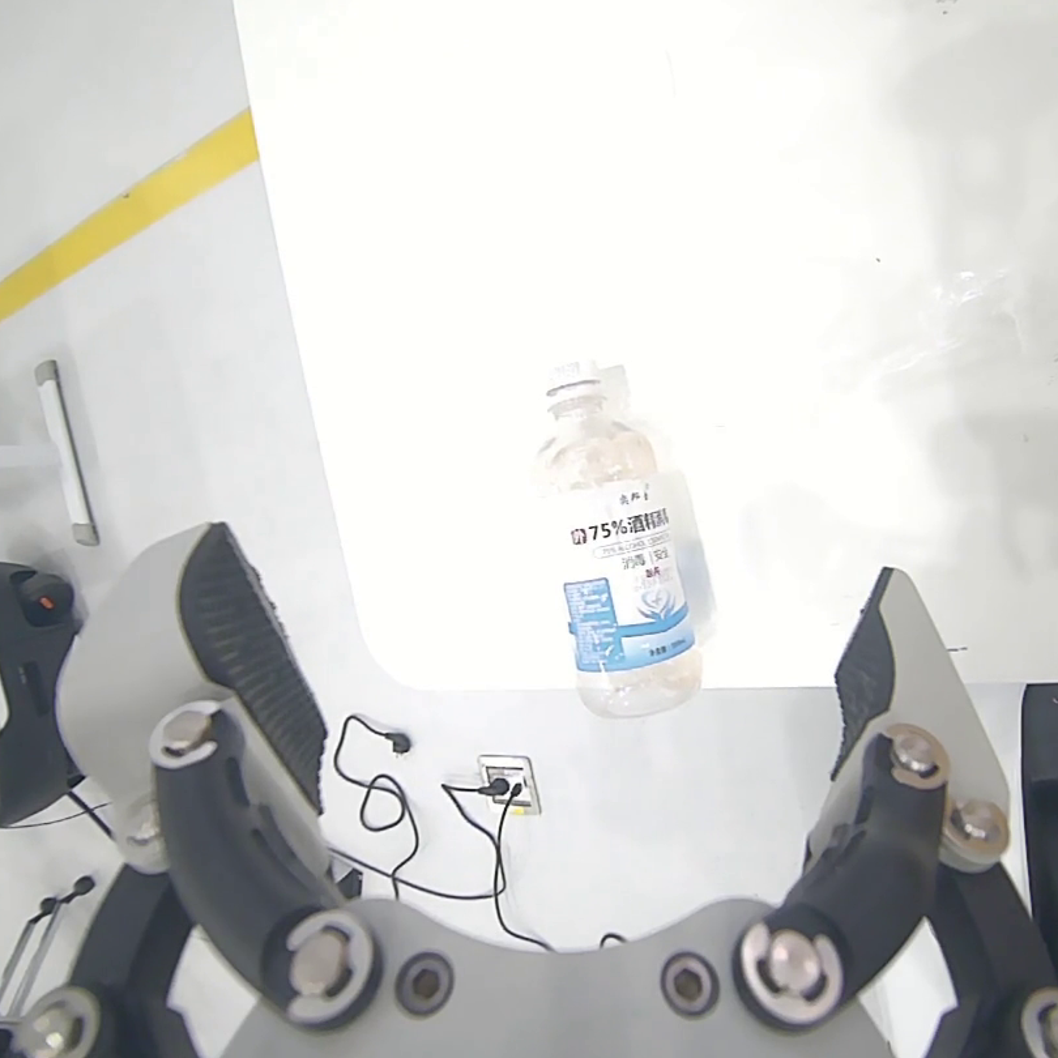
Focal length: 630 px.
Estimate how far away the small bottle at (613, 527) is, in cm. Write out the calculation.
True size ≈ 17.6 cm
Edge pixels: (583, 362), (647, 713)
Size in the image = √((647 − 583)² + (713 − 362)²) = 357 px
Distance = focal length × true size ÷ size in the image = 630 × 17.6 ÷ 357 = 31.1 cm
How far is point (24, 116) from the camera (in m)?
1.467
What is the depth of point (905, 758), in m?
0.087
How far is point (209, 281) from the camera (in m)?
1.287
